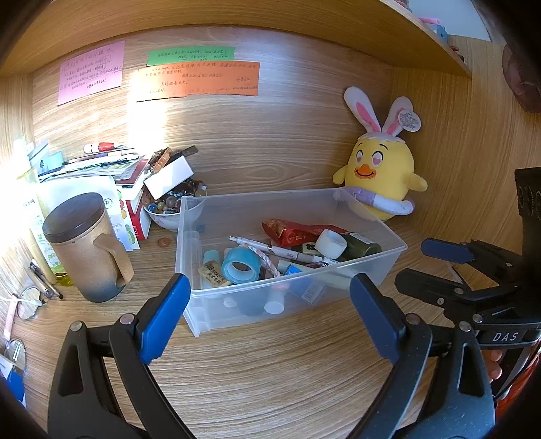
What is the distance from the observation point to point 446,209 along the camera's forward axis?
0.30 meters

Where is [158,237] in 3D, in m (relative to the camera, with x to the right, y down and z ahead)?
(-0.182, 0.031, 0.302)

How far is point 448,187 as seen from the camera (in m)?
0.29

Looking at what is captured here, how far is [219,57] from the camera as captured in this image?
0.26 m

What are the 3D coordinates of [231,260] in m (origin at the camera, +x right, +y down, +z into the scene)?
(-0.038, 0.041, 0.197)

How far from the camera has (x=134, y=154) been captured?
22.0 cm

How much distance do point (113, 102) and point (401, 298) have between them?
0.54 meters

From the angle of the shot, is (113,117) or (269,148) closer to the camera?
(113,117)

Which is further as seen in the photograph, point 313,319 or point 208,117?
point 208,117

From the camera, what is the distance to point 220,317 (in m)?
0.18

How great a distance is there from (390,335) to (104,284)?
26.3 cm

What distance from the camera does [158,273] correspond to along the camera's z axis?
0.24 metres

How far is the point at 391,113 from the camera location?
1.136 ft

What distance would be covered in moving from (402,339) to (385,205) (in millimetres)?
302

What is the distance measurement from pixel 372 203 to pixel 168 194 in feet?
1.09

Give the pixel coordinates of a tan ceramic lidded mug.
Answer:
(86, 246)

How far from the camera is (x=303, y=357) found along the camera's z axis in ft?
0.56

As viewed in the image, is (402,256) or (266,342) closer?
(266,342)
